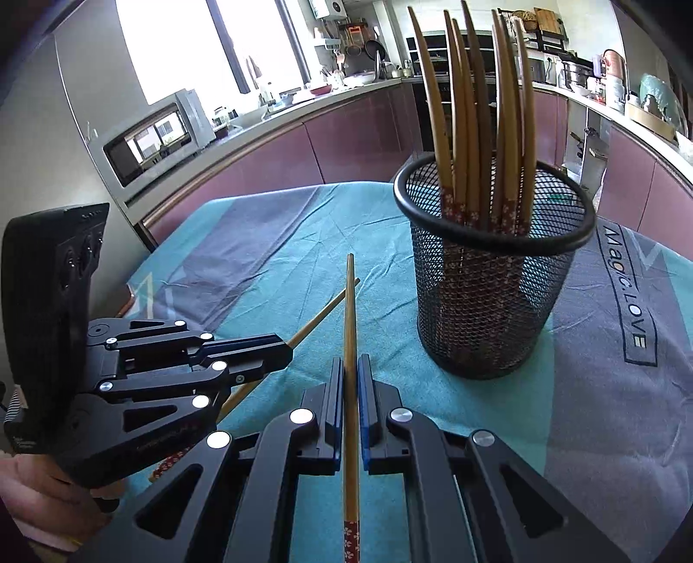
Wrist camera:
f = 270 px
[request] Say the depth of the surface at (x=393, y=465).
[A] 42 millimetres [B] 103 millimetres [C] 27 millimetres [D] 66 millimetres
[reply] D
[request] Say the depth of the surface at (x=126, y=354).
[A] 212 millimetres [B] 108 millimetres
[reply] B
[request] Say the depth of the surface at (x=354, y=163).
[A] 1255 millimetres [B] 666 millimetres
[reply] A
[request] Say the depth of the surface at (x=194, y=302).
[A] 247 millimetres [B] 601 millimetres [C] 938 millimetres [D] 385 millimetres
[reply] A
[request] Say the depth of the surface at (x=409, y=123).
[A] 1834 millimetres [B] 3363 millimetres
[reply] A
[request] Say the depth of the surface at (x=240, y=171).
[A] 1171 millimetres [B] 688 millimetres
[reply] B
